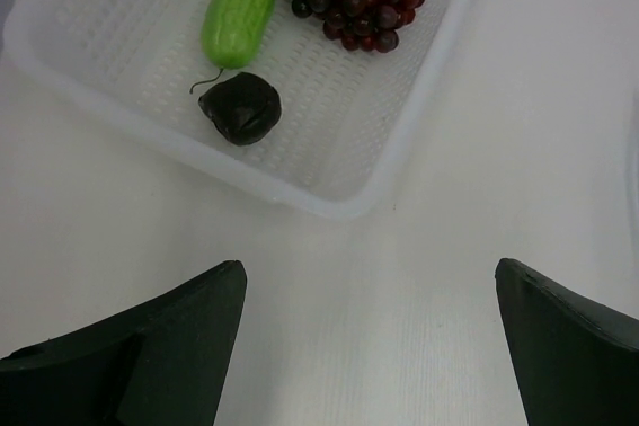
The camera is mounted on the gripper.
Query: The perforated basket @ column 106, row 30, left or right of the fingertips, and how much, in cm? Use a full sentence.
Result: In the left-right direction, the perforated basket @ column 106, row 30 is displaced from the claw by 21.1cm left.
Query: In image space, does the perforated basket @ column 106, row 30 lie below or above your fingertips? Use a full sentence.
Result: The perforated basket @ column 106, row 30 appears above the fingertips in the picture.
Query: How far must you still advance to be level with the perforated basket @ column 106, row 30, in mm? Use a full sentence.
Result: Projected onto the approach axis, the distance from the fingertips to the perforated basket @ column 106, row 30 comes to 253mm.
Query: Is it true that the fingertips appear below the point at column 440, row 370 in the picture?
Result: No.
